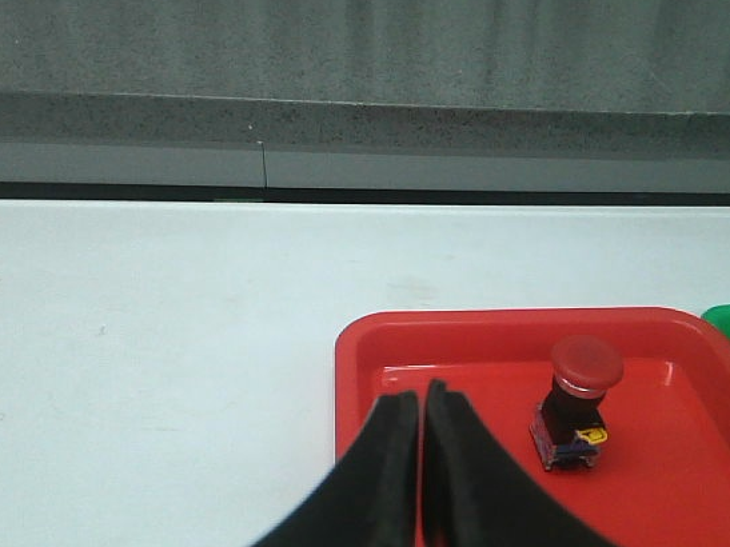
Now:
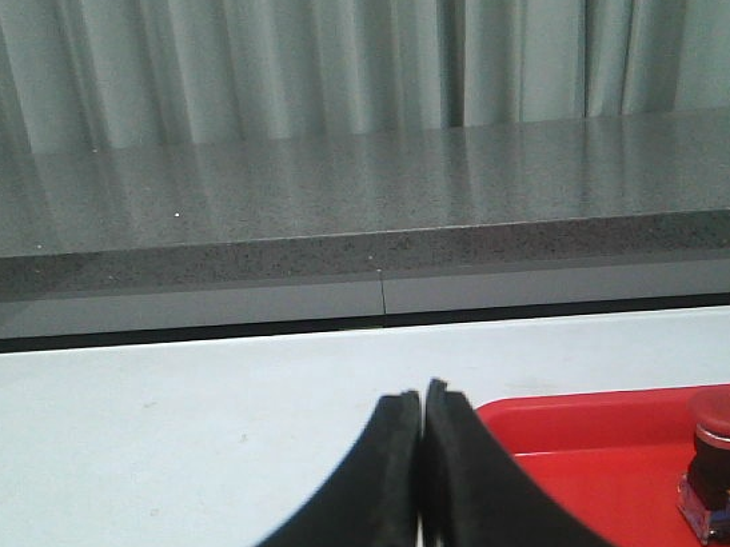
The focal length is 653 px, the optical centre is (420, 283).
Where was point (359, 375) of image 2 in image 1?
[234, 261]
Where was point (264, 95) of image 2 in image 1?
out of view
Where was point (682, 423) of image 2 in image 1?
[547, 343]
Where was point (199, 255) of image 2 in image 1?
[44, 105]
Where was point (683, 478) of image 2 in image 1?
[538, 408]
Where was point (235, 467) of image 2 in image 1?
[91, 366]
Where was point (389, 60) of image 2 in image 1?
out of view
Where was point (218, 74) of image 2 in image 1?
out of view
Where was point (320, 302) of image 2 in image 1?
[193, 169]
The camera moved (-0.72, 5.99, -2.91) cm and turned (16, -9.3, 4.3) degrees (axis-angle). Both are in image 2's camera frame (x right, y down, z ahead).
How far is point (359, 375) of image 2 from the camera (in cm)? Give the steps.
Same point in image 1: (234, 261)
Lens distortion: small
Without the rotation = (234, 261) rotated by (-16, 9.3, -4.3) degrees = (347, 455)
Disparity in y = 455 - 375 = 80 px
Pixels from centre = 455 - 283 = 172 px
Depth = (focal length * move down - pixels from centre * move ahead) / disparity = (653 * 5.99 - 172 * (-2.91)) / 80 = (3911.47 - (-500.52)) / 80 = 4411.99 / 80 = 55.1 cm
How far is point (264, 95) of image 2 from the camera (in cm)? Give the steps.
Same point in image 1: out of view, so can't triangulate
Estimated depth ~ 109.6 cm
